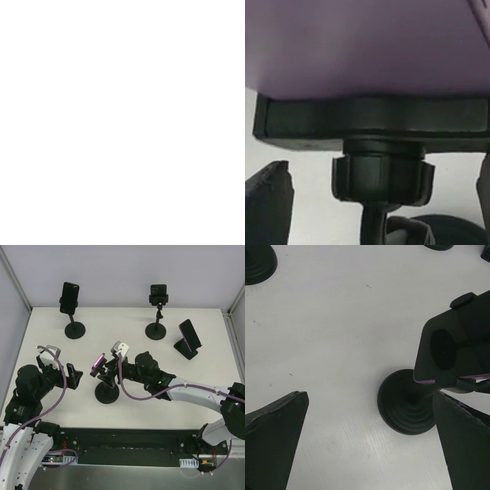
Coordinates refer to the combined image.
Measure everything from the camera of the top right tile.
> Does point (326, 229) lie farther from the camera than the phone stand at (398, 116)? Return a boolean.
true
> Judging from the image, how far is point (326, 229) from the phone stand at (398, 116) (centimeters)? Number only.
23.6
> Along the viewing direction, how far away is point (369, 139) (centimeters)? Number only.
13.4
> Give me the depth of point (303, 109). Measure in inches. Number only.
5.5
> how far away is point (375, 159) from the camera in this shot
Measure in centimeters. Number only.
13.6
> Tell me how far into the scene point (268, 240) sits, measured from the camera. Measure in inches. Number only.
4.1
